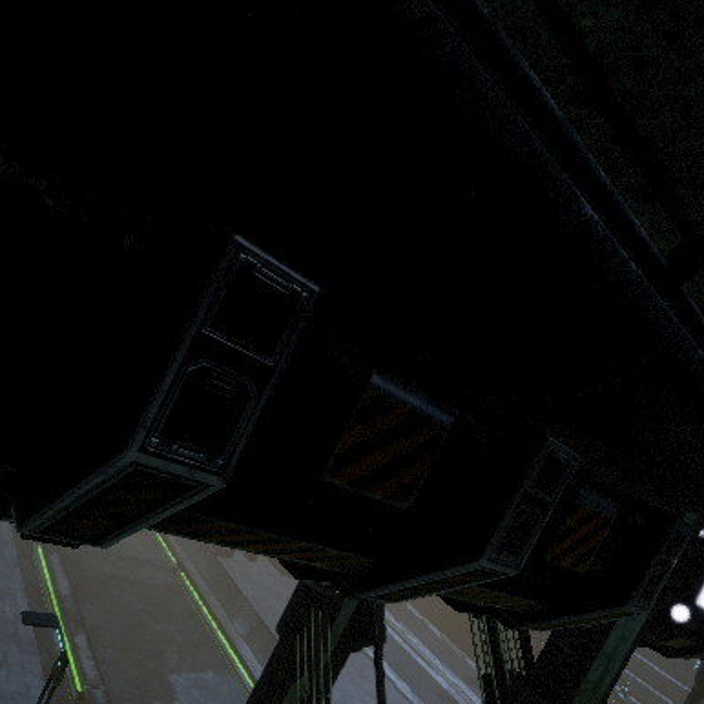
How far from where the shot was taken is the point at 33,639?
16772 millimetres

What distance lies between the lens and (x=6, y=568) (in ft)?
65.3

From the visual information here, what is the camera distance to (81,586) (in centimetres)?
2297

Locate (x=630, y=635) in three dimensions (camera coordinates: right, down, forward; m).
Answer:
(2.07, 2.12, 3.99)

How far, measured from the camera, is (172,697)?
60.9 ft

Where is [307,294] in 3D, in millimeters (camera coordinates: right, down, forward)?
(-100, -119, 1387)

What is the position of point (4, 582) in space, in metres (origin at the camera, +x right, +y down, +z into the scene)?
(-11.62, 7.83, 18.98)

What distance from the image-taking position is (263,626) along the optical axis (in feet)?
80.9

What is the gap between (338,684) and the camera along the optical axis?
22232 millimetres

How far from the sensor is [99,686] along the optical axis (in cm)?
1648

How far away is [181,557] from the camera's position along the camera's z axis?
93.5 ft

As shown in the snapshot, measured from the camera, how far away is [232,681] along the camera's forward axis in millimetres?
21073
